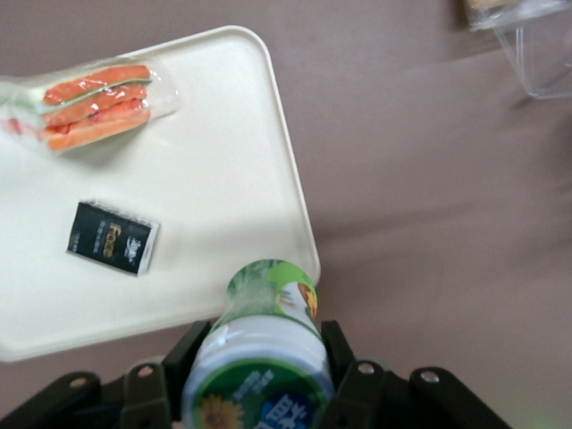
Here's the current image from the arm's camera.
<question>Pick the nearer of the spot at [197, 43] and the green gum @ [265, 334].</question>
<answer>the green gum @ [265, 334]</answer>
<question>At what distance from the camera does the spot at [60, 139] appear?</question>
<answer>24.0 centimeters</answer>
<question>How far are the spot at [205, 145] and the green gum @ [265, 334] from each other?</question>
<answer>25.1 centimeters</answer>
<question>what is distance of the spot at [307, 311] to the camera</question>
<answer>15.2 centimeters</answer>
